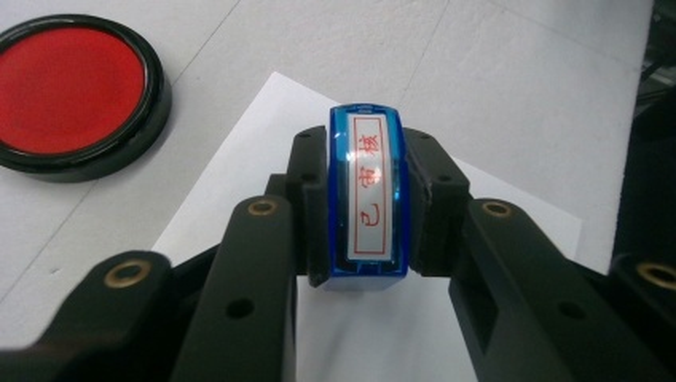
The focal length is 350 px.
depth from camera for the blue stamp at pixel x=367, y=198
83 mm
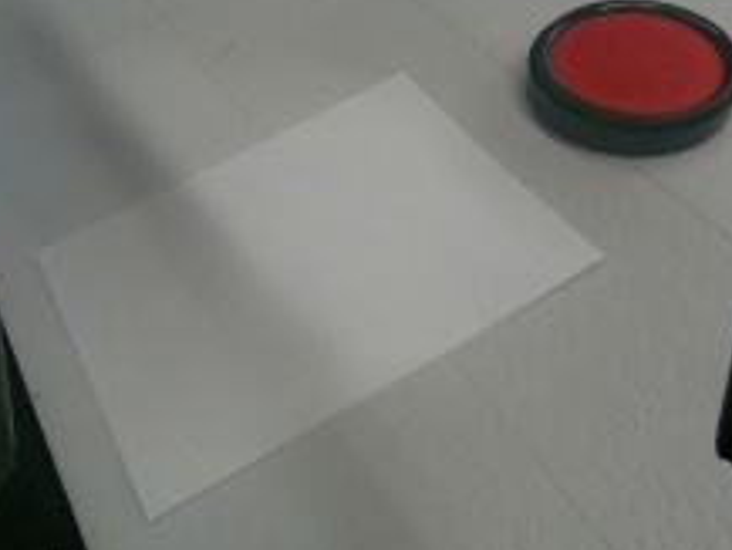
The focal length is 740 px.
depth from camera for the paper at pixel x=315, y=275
226 mm
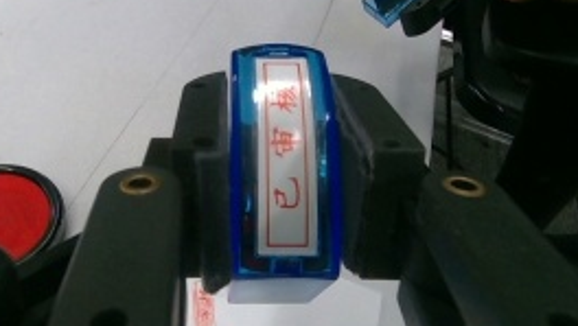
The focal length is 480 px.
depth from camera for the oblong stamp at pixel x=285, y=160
83 mm
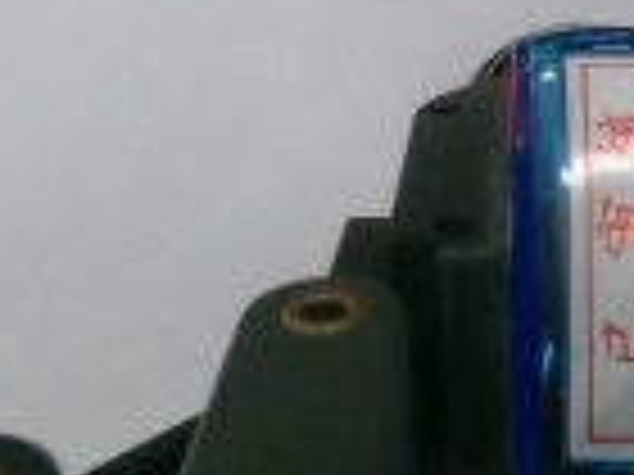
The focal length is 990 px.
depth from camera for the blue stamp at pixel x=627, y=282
83 mm
